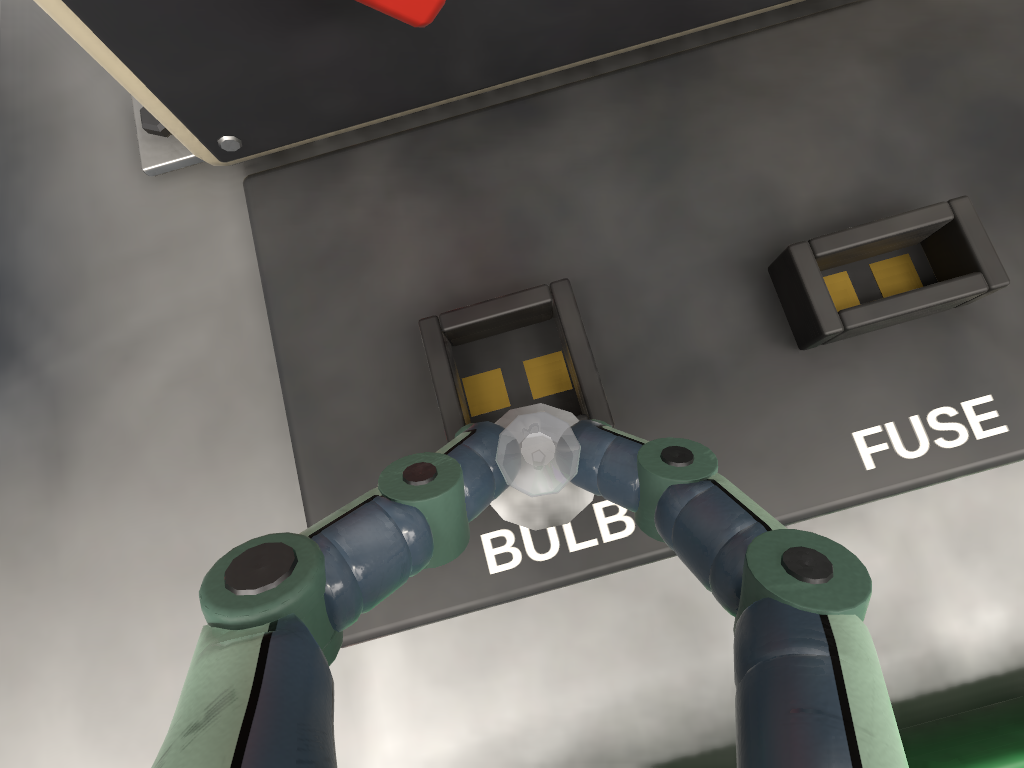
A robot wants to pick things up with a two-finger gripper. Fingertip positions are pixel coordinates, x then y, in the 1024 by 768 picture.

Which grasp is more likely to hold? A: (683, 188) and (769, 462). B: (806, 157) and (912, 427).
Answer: B

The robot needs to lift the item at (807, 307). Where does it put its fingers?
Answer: [[834, 197], [910, 371]]

